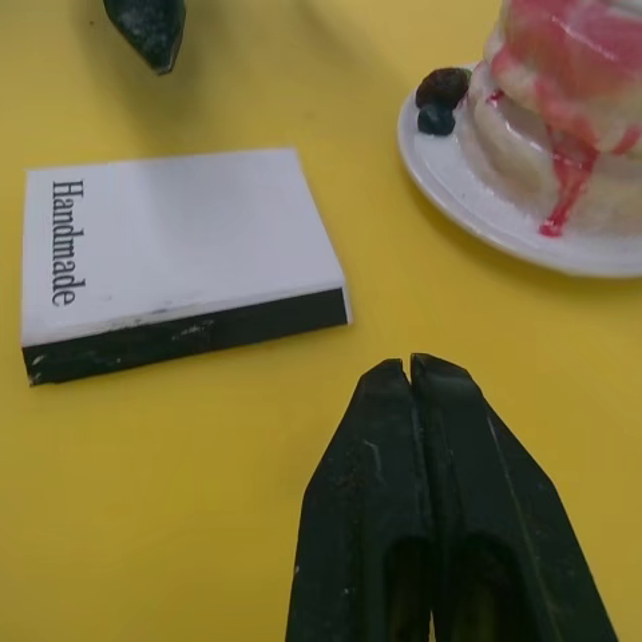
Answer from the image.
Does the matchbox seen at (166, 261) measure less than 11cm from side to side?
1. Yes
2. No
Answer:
1
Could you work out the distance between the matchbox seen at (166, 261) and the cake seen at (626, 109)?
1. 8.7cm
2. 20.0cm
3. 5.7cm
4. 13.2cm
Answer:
4
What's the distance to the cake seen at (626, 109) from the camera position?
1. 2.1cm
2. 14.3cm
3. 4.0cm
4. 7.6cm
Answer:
2
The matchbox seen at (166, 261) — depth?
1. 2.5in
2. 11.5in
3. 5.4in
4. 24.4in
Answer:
3
